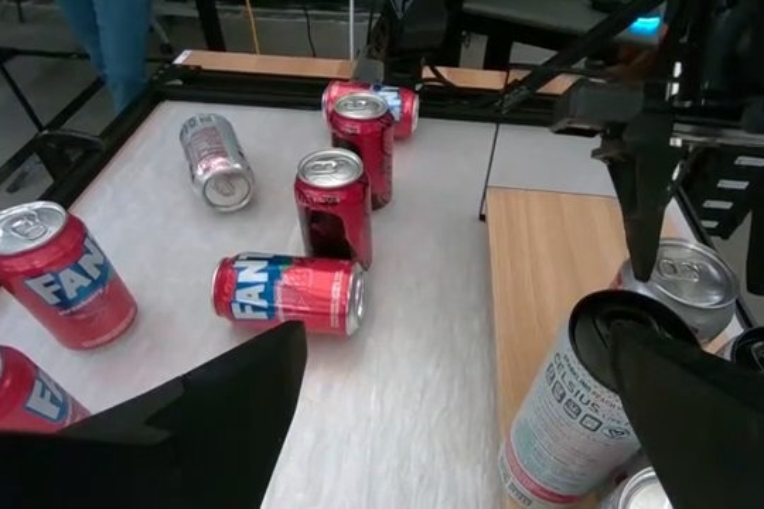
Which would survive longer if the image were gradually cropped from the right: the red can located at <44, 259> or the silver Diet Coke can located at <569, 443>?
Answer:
the red can
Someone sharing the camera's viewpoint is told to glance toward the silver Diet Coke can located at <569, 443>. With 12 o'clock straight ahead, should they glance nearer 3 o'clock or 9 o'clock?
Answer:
3 o'clock
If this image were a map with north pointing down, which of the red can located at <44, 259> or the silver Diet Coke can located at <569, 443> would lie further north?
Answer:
the silver Diet Coke can
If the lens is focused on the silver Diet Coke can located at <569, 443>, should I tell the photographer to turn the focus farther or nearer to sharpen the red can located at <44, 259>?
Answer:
farther
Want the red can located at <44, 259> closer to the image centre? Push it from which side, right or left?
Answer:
left
